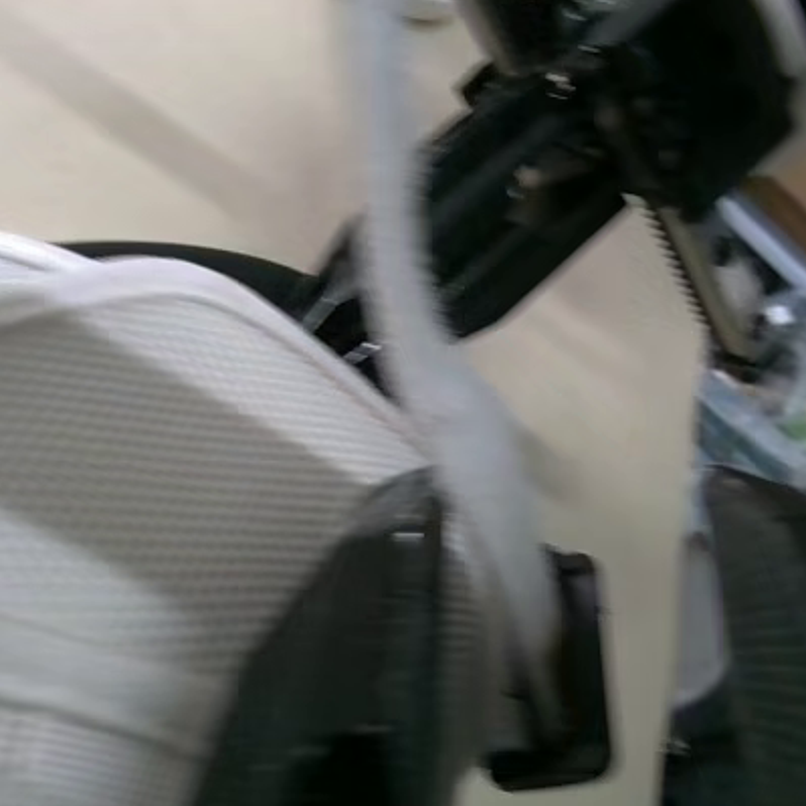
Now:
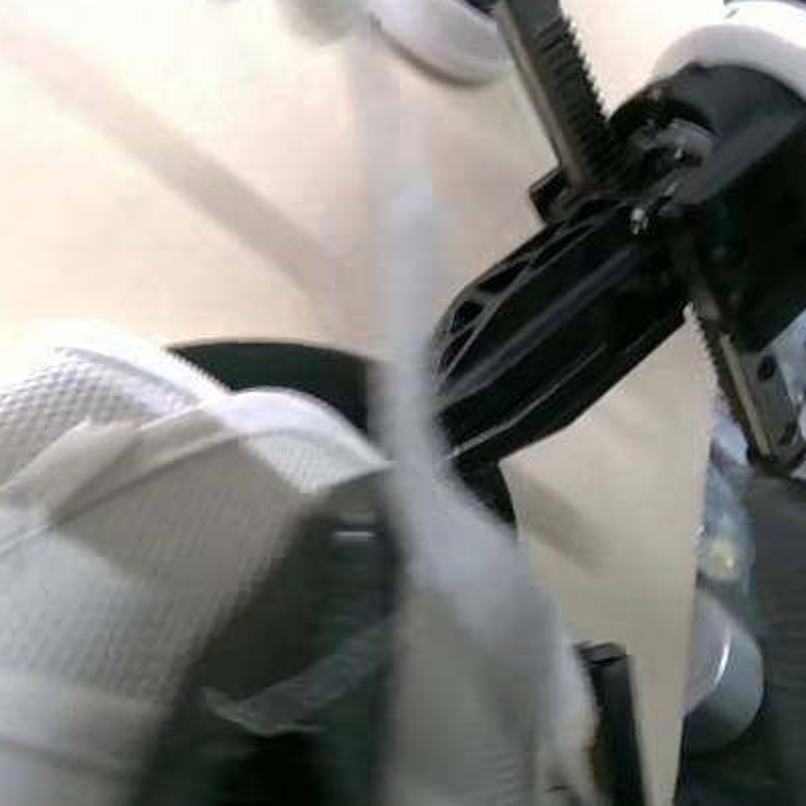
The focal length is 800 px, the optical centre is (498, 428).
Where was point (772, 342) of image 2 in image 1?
[723, 215]
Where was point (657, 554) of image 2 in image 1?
[639, 490]
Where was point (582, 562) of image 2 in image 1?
[550, 496]
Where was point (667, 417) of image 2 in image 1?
[649, 353]
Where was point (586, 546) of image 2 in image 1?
[555, 479]
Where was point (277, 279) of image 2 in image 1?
[198, 205]
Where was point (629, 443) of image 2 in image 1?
[604, 378]
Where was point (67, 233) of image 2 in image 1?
out of view
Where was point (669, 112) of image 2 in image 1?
out of view
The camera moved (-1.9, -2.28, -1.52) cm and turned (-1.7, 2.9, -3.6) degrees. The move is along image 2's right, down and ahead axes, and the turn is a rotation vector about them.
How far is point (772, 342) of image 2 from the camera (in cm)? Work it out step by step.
In image 1: (723, 215)
Lens distortion: small
With the camera's turn undone = (723, 215) rotated by (1.7, -2.9, 3.6) degrees = (695, 206)
Disparity in y = 206 − 342 = -136 px
Pixels from centre = 206 − 428 = -222 px
Depth = (focal length × move down − pixels from centre × move ahead) ÷ disparity = (800 × (-2.28) − (-222) × (-1.52)) ÷ (-136) = (-1824 − 337.44) ÷ (-136) = -2161.44 ÷ (-136) = 15.9 cm
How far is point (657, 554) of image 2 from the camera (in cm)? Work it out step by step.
In image 1: (639, 490)
Lens distortion: small
With the camera's turn undone = (639, 490) rotated by (1.7, -2.9, 3.6) degrees = (594, 473)
Disparity in y = 473 − 554 = -81 px
Pixels from centre = 473 − 428 = 45 px
Depth = (focal length × move down − pixels from centre × move ahead) ÷ disparity = (800 × (-2.28) − 45 × (-1.52)) ÷ (-81) = (-1824 − (-68.4)) ÷ (-81) = -1755.6 ÷ (-81) = 21.7 cm
